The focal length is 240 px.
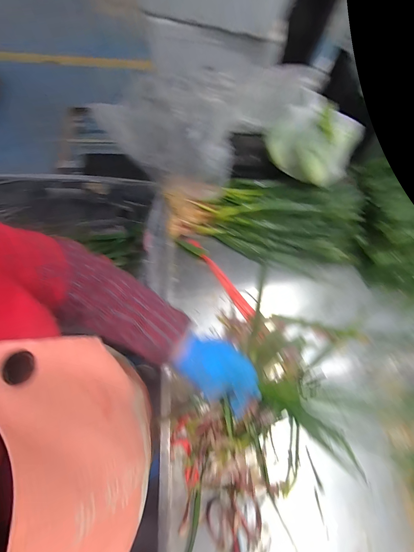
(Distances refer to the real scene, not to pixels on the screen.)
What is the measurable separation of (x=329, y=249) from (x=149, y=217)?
1.585ft

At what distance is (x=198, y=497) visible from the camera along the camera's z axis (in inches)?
17.48

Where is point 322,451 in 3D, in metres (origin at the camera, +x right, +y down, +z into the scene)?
(0.240, 0.365, 0.499)

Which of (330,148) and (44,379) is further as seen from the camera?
(330,148)

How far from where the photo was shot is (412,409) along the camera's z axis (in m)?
0.53

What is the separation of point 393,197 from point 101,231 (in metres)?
0.89

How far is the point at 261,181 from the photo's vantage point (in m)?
0.67

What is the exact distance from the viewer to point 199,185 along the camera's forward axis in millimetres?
622

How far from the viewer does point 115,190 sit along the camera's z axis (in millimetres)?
716

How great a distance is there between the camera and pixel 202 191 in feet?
2.08

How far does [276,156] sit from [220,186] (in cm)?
16.1

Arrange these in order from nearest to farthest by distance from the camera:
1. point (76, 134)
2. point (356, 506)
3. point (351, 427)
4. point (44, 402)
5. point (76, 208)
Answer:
1. point (44, 402)
2. point (356, 506)
3. point (351, 427)
4. point (76, 208)
5. point (76, 134)

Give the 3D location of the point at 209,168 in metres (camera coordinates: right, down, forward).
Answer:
(0.007, -0.263, 0.585)

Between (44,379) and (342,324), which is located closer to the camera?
(44,379)

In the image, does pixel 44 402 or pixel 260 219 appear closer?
pixel 44 402

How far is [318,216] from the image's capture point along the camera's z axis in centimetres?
63.4

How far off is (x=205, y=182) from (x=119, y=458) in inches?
22.77

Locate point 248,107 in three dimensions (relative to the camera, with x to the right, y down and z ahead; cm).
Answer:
(11.5, -46.5, 66.1)

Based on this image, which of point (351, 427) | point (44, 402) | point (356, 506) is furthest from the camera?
point (351, 427)

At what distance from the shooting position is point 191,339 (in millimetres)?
362

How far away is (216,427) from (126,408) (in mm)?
263

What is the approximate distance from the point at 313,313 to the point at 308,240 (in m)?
0.20

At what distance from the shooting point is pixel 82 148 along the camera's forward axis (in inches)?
74.08
